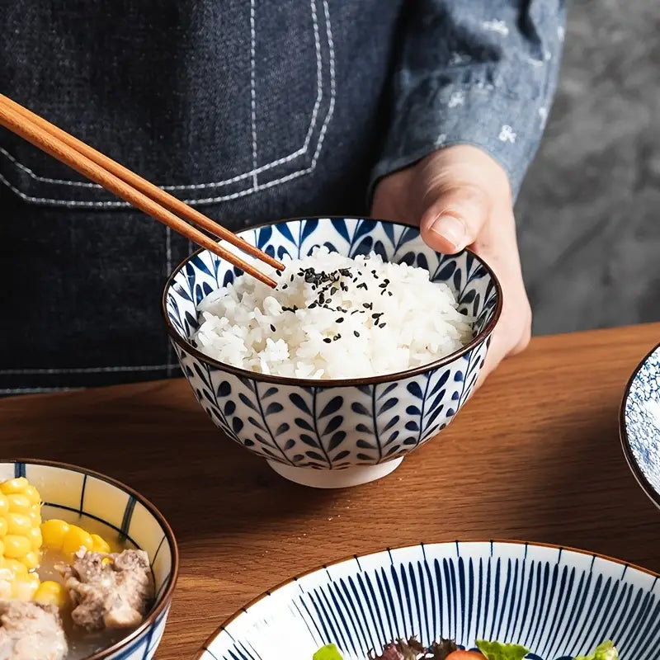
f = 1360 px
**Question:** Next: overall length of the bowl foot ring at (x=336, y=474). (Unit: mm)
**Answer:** My estimate is 45 mm.

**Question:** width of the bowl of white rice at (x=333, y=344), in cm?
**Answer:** Approximately 11 cm.

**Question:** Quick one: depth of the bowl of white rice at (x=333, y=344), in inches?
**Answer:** Roughly 19 in from the viewpoint.

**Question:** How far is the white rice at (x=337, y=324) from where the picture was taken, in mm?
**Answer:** Approximately 487 mm.

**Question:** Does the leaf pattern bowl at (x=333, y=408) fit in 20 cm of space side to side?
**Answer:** yep

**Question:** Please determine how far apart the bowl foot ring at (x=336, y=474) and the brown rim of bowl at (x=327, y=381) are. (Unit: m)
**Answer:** Roughly 0.06 m in a straight line.

